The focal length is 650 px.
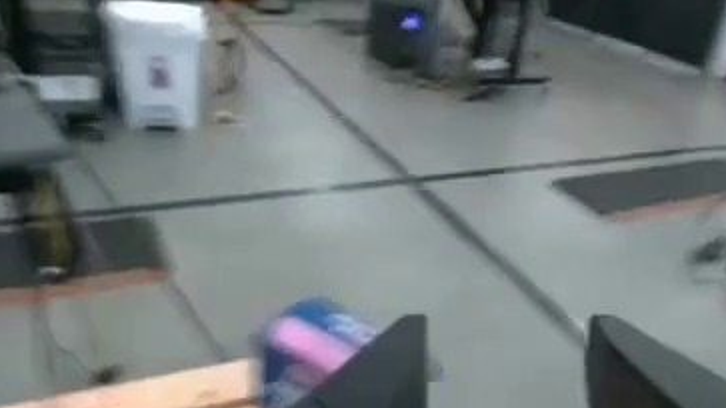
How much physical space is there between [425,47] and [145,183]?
247.0 centimetres

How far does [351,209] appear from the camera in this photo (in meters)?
3.099

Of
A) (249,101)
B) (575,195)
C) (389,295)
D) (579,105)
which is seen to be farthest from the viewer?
(579,105)

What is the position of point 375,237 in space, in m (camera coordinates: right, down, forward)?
(0.062, 0.146, 2.866)

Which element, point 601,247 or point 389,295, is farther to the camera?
point 601,247

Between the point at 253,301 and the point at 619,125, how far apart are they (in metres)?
3.473

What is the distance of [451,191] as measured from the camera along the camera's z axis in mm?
3394

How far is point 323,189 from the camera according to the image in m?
3.262

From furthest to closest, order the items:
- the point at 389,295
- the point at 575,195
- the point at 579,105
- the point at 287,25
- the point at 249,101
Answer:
the point at 287,25 → the point at 579,105 → the point at 249,101 → the point at 575,195 → the point at 389,295

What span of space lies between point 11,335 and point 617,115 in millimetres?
4324

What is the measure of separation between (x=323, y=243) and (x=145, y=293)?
750mm

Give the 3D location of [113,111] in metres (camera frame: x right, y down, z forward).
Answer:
(-1.336, -0.500, 3.727)

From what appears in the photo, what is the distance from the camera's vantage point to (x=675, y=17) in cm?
545.0

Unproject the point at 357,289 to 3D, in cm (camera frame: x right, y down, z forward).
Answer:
(-1.5, 32.3, 246.8)

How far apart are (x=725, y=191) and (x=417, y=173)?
1.908 meters

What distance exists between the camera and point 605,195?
3.486 metres

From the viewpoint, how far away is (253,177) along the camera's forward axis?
329.0 cm

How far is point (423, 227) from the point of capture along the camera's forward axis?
9.779ft

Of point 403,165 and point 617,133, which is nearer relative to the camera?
point 403,165

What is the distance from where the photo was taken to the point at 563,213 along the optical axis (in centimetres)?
324.2

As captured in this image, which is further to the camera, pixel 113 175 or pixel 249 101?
pixel 249 101

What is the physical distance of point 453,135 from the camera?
421.3 cm

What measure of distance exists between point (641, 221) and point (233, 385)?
3.161 meters
